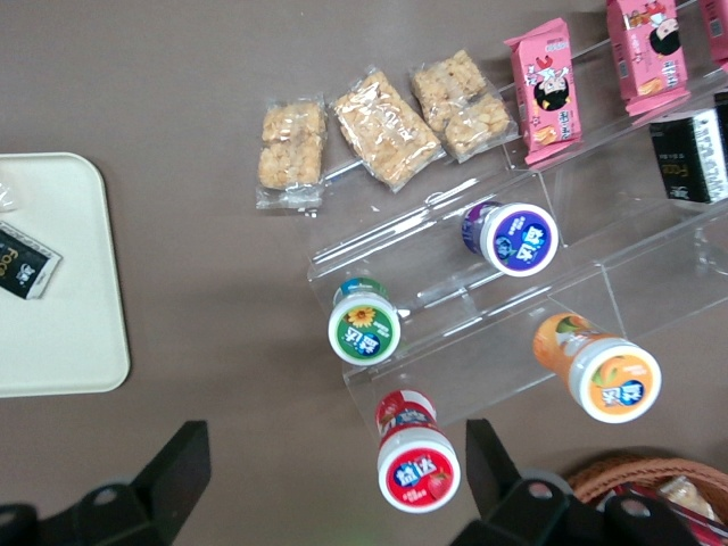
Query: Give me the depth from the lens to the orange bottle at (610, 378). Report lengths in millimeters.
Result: approximately 282mm
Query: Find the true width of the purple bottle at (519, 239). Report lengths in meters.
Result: approximately 0.054m
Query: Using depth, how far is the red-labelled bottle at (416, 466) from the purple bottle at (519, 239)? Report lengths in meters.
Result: approximately 0.176m
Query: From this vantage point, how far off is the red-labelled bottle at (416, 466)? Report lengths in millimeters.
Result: approximately 287mm
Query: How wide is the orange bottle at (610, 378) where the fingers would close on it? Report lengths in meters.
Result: approximately 0.048m
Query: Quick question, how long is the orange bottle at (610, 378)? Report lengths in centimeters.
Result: approximately 9.2cm
